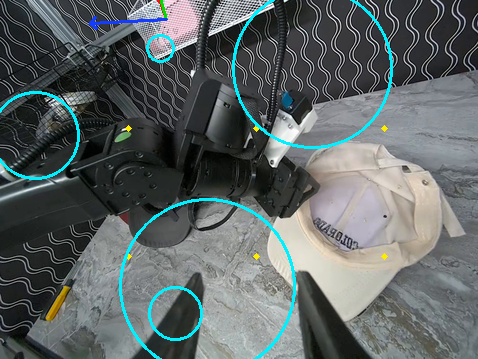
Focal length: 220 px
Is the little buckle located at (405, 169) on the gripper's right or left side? right
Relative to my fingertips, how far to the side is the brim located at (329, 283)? 4.4 in right
